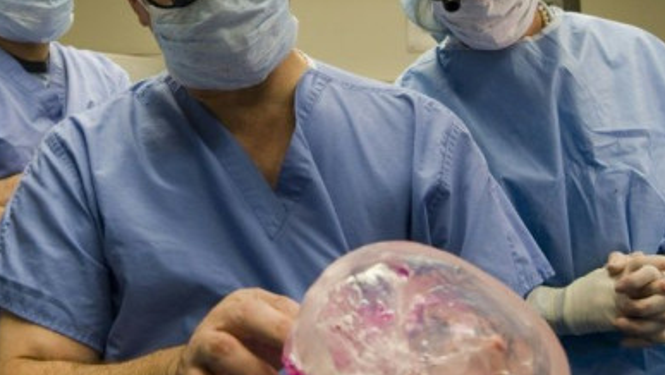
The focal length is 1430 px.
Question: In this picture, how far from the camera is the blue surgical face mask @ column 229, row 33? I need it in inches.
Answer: 57.0 inches.

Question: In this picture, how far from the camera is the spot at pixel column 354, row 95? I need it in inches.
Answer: 59.9 inches.

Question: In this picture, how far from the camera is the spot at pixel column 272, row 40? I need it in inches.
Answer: 58.5 inches.

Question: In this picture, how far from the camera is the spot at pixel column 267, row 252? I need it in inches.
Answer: 55.3 inches.

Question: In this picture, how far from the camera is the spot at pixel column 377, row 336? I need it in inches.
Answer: 44.4 inches.

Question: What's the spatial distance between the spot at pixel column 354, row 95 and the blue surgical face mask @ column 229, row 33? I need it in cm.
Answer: 16.5 centimeters.

